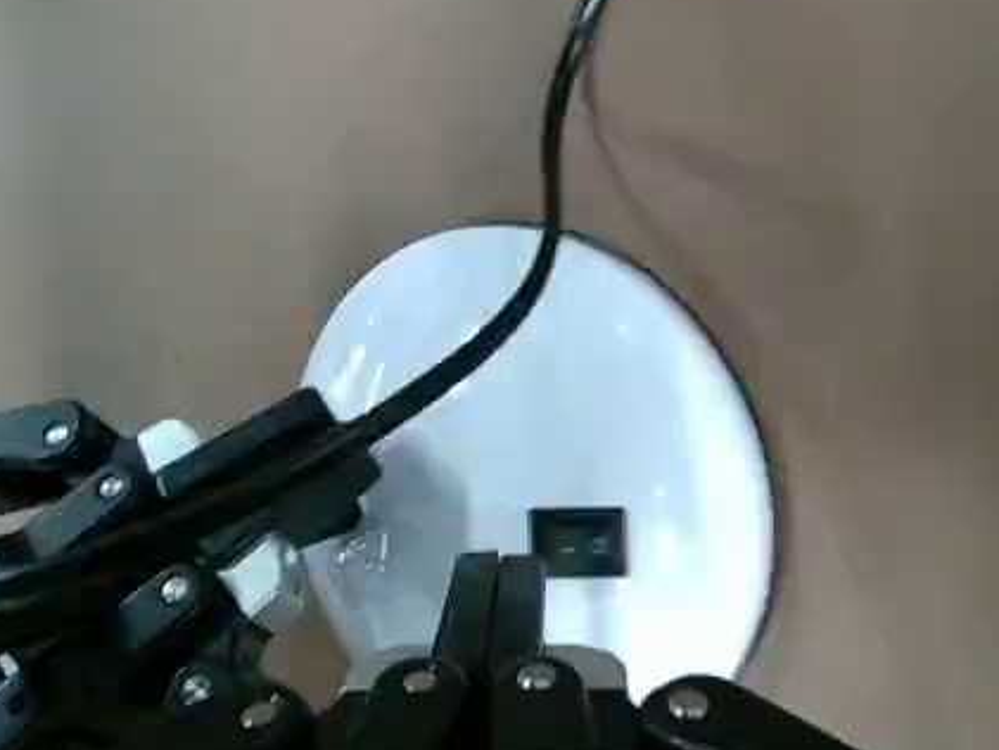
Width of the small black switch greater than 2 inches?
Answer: No.
